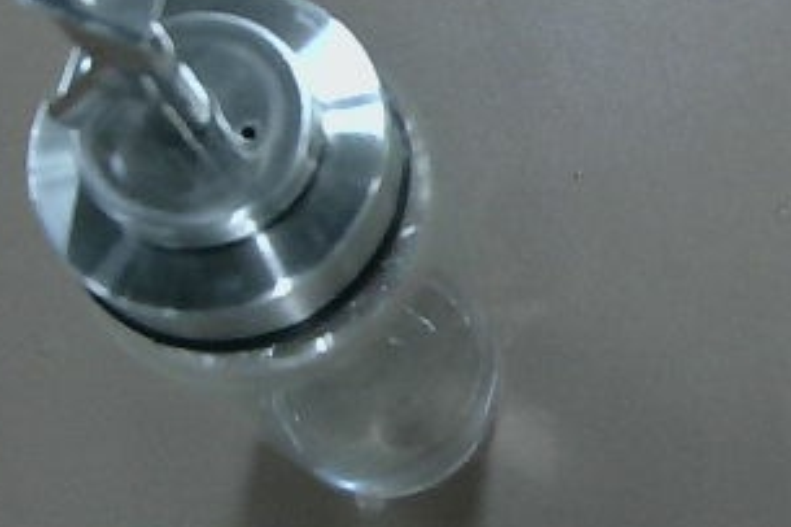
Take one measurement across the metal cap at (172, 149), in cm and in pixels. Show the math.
Actual size ≈ 5.2 cm
Endpoints: (39, 111), (395, 215)
Apparent size = √((395 - 39)² + (215 - 111)²) = 371 px
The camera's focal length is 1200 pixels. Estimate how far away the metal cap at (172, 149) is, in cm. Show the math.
Distance from the camera = focal length · actual size / apparent size = 1200 · 5.2 / 371 = 16.8 cm
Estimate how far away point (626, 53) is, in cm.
35.4
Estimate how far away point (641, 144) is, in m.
0.342
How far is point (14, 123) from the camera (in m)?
0.346
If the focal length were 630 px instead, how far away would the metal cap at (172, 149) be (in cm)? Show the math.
Distance from the camera = focal length · actual size / apparent size = 630 · 5.2 / 371 = 8.8 cm
